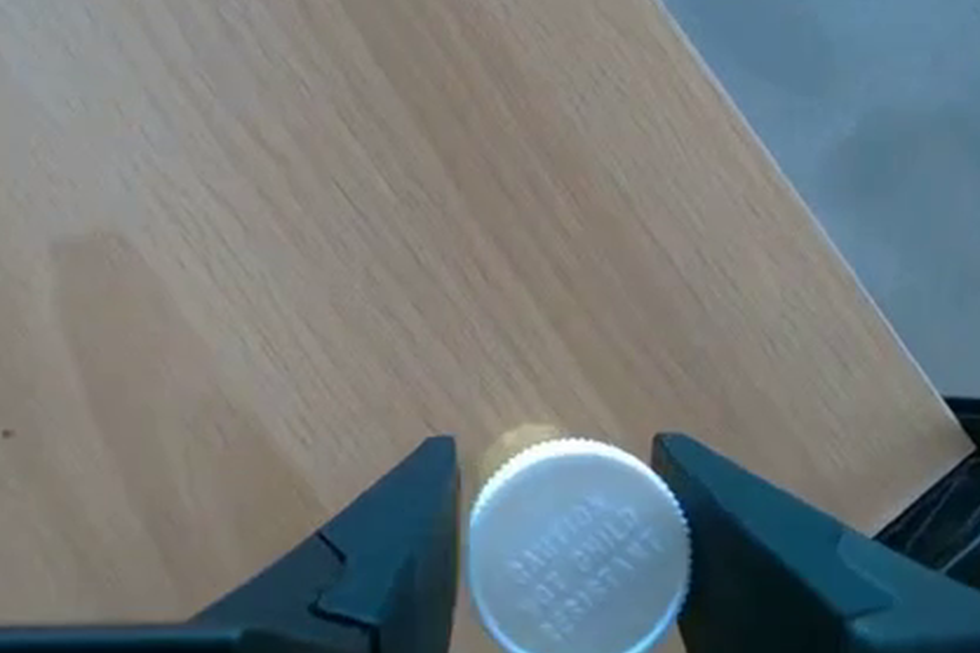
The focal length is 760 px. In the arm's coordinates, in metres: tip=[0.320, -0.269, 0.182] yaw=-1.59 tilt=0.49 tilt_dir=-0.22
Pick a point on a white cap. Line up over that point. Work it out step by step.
White cap: at (579, 557)
Where the gripper would land: (566, 466)
Gap right in the image ≈ -0.003 m
Gap up in the image ≈ -0.009 m
Image right, in the arm's axes = (cos(yaw), sin(yaw)) = (cos(-1.59), sin(-1.59)) = (-0.019, -1.000)
Image up, in the arm's axes = (-sin(yaw), cos(yaw)) = (1.000, -0.019)
Move = gap right × image right + gap up × image up = -0.003 × (-0.019, -1.000) + (-0.009) × (1.000, -0.019) = (-0.009, 0.003) m
Target = tip + move = (0.320, -0.269) + (-0.009, 0.003) = (0.311, -0.266) m
Length of the move = √((-0.009)² + 0.003²) = 0.009 m
Lined up before the move (within 0.02 m)? 0.009 < 0.02, so yes
